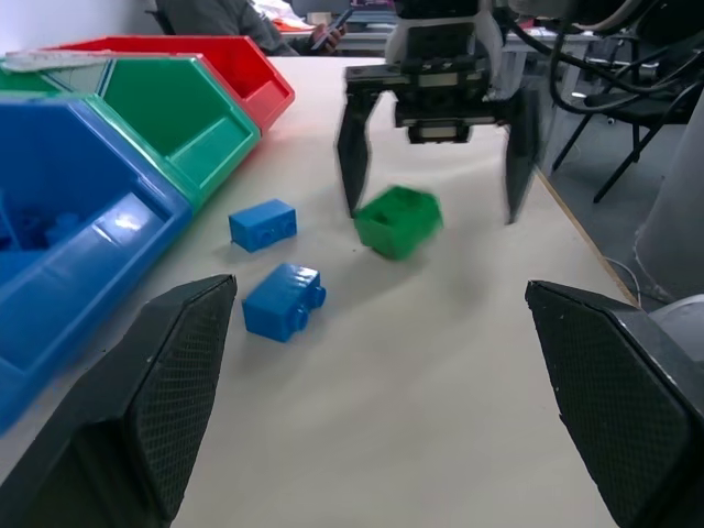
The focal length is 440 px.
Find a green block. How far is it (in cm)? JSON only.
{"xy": [398, 221], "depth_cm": 22.0}
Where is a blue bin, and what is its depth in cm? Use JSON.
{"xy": [66, 219], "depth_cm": 19.6}
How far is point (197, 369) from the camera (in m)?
0.076
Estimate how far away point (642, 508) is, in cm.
6.3
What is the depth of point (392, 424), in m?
0.141
